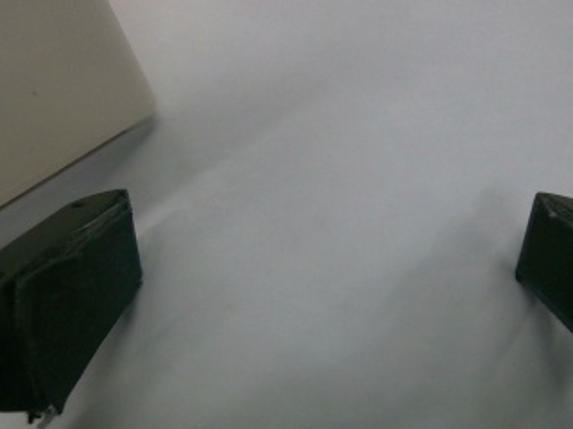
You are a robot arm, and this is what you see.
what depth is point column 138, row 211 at approx. 10.2 cm
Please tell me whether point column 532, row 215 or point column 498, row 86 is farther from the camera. point column 498, row 86
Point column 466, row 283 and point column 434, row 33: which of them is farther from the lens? point column 434, row 33
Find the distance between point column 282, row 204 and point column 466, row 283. approx. 5.0 cm
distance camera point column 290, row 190 approx. 10.4 cm
